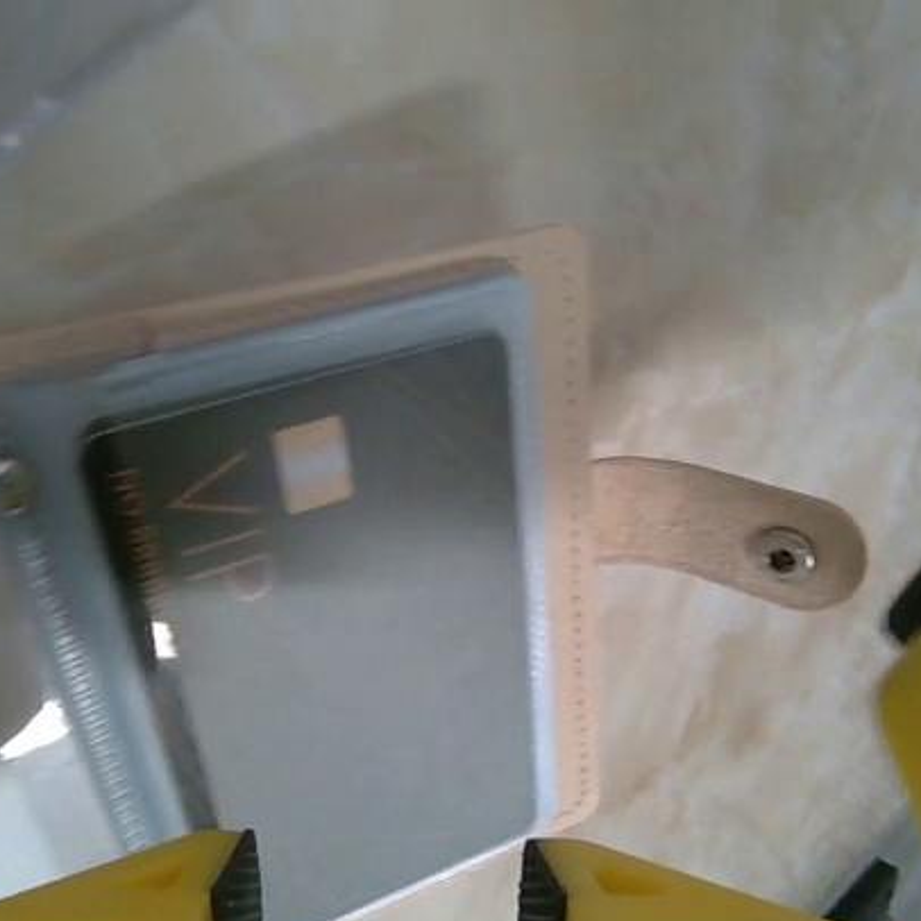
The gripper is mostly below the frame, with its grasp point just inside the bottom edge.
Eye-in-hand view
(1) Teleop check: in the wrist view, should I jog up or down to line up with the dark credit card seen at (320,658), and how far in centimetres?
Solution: Up: 0.7 centimeters
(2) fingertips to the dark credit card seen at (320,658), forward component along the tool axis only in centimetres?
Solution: 3.2 centimeters
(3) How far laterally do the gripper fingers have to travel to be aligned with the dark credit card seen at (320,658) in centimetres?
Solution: Left: 0.9 centimeters
